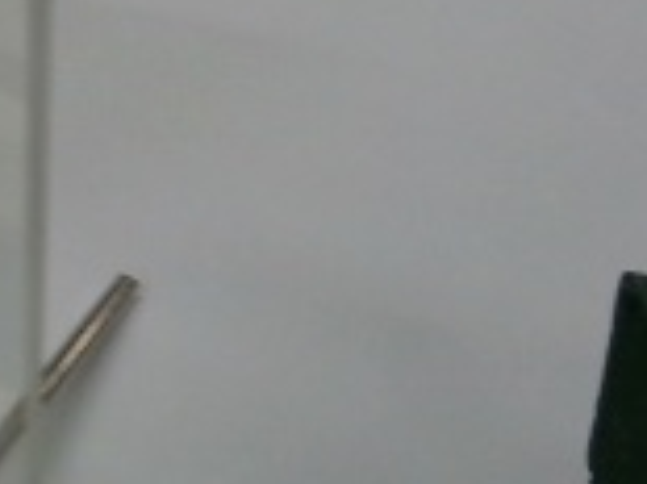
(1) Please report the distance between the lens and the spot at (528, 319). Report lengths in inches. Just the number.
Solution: 8.4
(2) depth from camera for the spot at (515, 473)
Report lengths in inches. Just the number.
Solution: 7.3
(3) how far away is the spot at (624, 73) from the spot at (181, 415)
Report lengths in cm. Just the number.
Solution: 16.9
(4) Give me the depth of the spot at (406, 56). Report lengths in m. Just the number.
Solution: 0.277
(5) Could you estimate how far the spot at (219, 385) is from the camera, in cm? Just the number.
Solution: 19.0
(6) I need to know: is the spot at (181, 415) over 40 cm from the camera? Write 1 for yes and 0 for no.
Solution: 0
